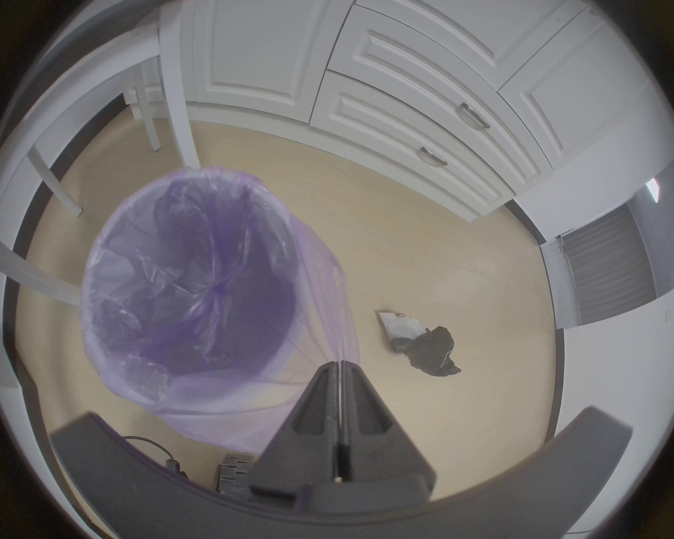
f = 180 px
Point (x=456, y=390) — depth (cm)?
approximately 44.4cm
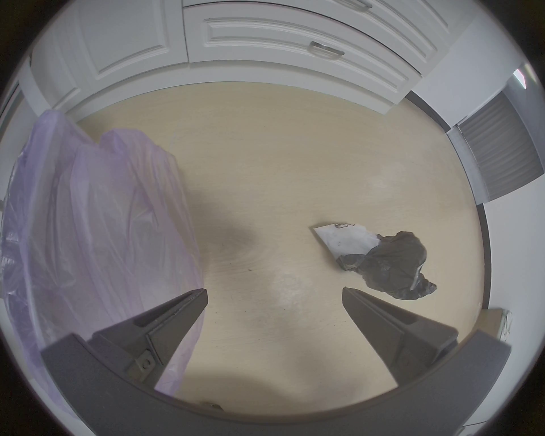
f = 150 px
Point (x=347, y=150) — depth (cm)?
approximately 36.4cm
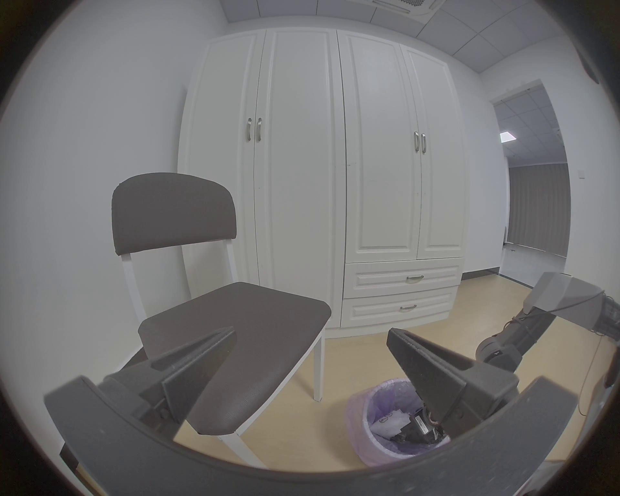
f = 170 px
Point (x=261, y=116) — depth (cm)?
approximately 60.4cm
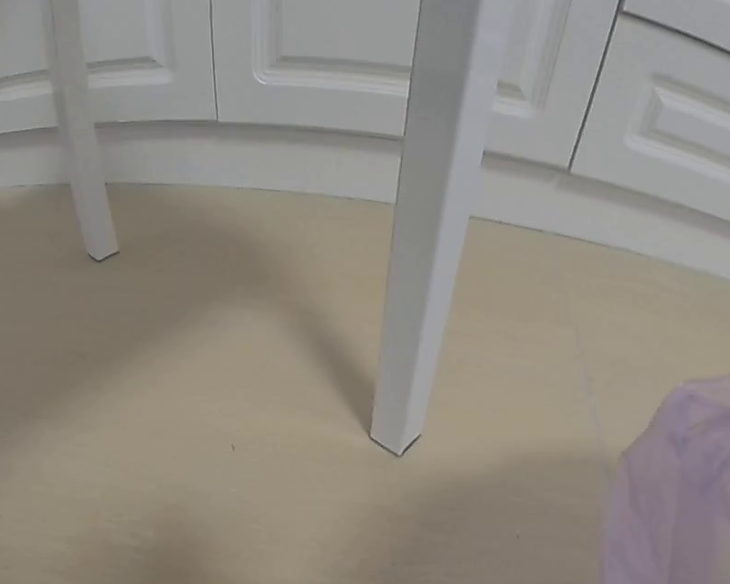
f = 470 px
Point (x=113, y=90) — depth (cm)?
approximately 54.4cm
